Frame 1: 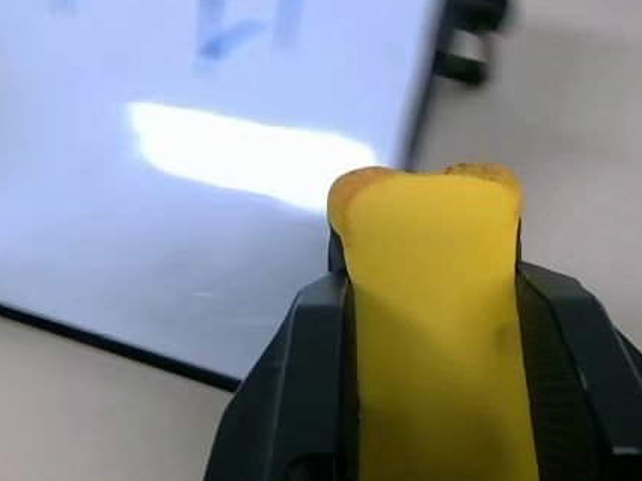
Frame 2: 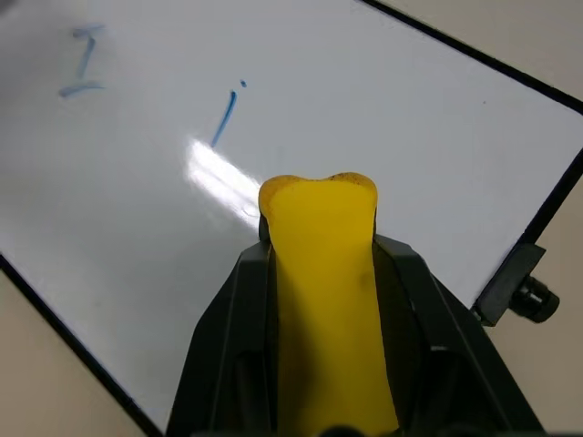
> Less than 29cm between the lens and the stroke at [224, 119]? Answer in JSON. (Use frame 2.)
{"value": true}
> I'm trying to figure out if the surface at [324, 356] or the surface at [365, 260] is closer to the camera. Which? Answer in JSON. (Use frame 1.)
{"value": "surface at [324, 356]"}
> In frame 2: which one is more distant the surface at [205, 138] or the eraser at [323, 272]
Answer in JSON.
{"value": "surface at [205, 138]"}
